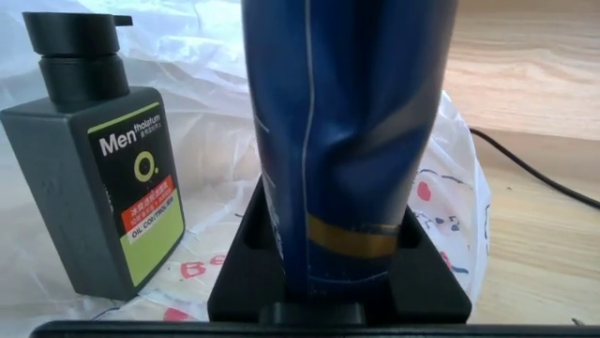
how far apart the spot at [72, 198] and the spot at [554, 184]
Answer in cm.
36.1 centimeters

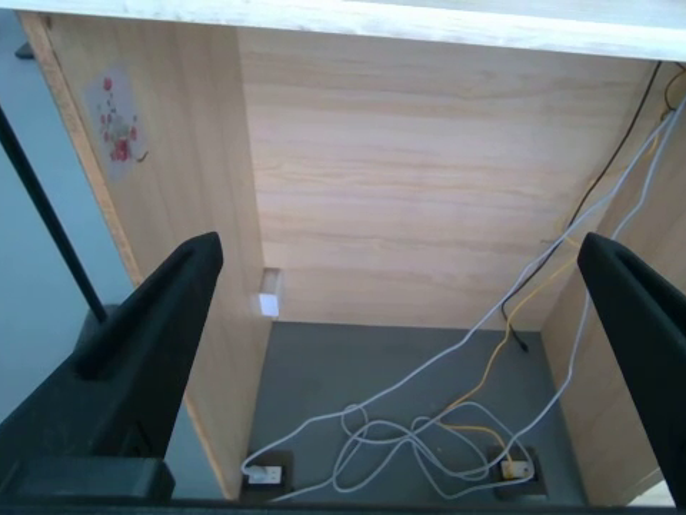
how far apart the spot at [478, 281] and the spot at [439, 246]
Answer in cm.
15.3 centimeters

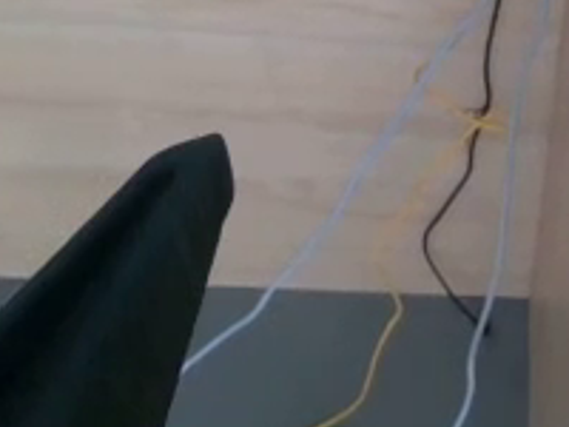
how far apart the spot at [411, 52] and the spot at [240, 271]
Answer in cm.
43.3 centimeters

